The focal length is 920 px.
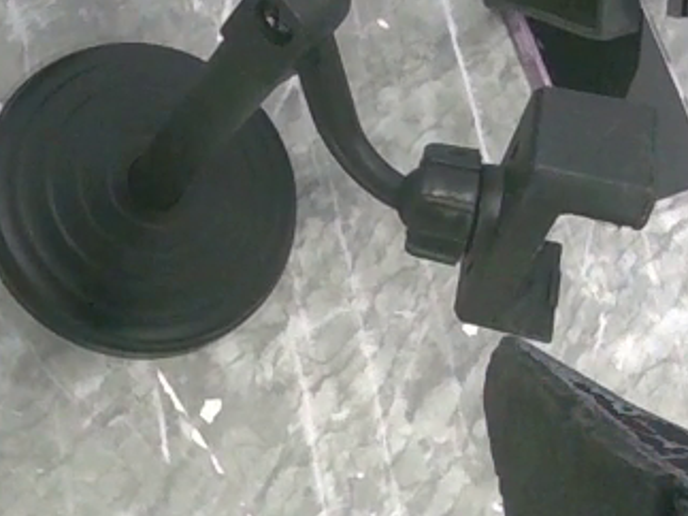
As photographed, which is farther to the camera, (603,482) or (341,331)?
(341,331)

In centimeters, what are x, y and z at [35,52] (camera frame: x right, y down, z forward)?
(-11.1, -7.4, 31.9)

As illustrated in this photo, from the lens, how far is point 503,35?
416 millimetres

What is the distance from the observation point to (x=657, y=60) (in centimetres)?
44.0

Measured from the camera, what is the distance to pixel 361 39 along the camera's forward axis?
38.2 cm

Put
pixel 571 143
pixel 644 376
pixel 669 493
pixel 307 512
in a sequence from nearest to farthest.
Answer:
pixel 669 493 → pixel 571 143 → pixel 307 512 → pixel 644 376

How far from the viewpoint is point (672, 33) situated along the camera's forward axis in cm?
46.3

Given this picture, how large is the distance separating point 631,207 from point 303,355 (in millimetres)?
178

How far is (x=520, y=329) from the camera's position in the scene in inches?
9.22

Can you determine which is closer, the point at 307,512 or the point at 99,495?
the point at 99,495

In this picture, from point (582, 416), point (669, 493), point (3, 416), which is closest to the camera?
point (669, 493)

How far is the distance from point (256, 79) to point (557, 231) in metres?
0.222

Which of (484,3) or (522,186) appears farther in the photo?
(484,3)

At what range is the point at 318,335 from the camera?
34.1 centimetres

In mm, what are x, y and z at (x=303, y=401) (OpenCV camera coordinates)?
(-15, 51, 332)

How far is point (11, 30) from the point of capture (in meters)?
0.316

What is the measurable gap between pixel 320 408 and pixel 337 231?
68mm

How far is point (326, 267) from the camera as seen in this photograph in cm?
34.9

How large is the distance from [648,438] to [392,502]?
246 mm

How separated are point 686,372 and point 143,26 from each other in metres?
0.271

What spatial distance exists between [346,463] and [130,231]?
0.372 feet

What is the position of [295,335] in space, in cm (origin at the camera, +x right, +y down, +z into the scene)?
(-1.9, 2.8, 33.7)

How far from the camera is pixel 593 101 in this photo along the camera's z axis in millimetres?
185
